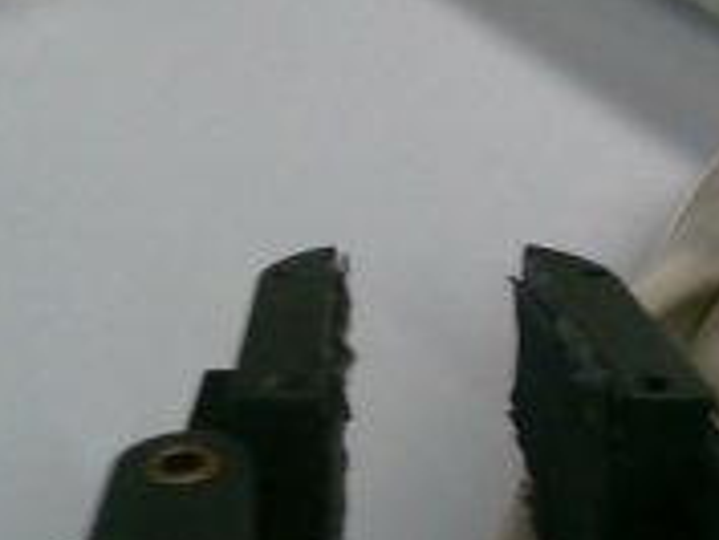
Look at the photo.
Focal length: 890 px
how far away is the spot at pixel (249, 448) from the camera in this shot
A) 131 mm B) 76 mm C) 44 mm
B)
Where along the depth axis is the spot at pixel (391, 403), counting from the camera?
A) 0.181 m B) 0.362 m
A)
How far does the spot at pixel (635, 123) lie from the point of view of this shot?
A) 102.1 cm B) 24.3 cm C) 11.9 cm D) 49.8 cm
B)
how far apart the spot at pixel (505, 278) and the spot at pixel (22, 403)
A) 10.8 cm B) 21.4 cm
A)
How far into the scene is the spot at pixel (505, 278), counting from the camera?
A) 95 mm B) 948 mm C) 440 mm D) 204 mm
D)
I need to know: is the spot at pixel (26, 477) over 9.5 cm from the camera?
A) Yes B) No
A)
